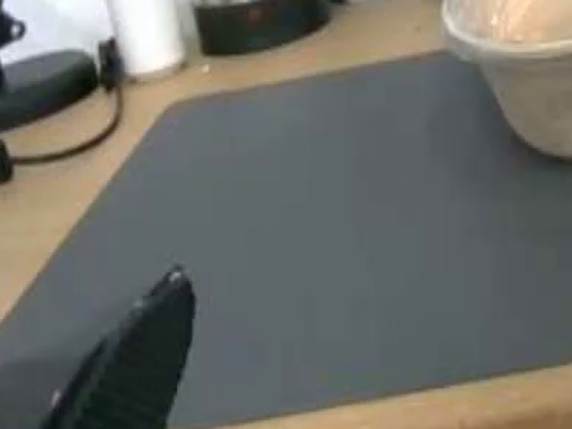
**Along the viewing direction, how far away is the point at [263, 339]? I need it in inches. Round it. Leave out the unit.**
13

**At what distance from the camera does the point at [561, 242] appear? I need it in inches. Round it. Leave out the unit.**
13

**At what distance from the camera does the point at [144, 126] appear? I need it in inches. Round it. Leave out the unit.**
25

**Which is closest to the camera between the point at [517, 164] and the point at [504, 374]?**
point at [504, 374]

